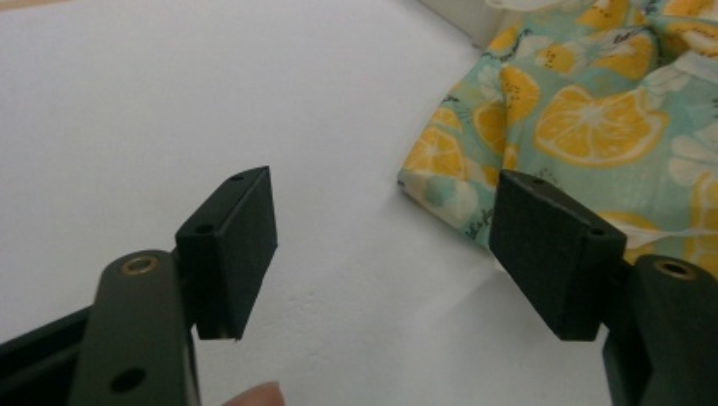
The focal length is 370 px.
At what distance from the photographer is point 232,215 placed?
8.1cm

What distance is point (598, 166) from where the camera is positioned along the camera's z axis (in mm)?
134

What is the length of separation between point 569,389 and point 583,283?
121mm

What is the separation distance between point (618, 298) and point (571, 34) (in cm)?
23.4

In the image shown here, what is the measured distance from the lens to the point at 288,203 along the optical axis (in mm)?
207

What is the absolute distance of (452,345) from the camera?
170mm

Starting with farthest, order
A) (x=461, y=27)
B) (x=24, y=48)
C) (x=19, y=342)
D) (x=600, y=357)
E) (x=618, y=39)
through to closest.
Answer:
(x=461, y=27) → (x=24, y=48) → (x=618, y=39) → (x=600, y=357) → (x=19, y=342)

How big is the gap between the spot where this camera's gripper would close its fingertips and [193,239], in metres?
0.052

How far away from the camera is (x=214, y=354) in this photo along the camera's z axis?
0.516 feet

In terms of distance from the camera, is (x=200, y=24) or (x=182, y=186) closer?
(x=182, y=186)

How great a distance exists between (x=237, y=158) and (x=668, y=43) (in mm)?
235

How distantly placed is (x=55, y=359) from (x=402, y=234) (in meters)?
0.161

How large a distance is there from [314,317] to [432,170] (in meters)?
0.099

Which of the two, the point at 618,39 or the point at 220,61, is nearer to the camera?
the point at 618,39

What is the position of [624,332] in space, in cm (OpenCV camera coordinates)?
(4.9, 2.4, 6.7)

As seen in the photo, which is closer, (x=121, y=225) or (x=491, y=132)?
(x=121, y=225)

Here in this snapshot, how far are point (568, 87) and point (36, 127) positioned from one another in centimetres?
30.0

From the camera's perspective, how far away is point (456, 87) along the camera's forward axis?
0.257 meters

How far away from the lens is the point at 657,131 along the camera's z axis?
0.136 meters

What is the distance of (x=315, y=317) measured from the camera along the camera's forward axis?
0.562 feet

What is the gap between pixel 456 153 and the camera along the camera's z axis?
0.221 meters

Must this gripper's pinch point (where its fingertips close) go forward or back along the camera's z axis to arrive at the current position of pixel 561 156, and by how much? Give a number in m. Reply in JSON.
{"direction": "forward", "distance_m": 0.033}

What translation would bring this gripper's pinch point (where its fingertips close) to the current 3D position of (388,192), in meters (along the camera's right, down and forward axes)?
(0.013, -0.002, 0.112)

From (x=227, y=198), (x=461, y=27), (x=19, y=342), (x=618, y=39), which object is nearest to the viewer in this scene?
(x=19, y=342)

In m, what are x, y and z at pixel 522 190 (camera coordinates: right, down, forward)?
(0.042, -0.003, 0.095)

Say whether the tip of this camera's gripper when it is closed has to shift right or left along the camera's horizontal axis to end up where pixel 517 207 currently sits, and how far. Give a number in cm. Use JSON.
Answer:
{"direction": "right", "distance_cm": 3.7}

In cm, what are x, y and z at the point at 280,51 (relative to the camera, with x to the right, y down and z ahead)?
(-6.3, -12.2, 29.5)
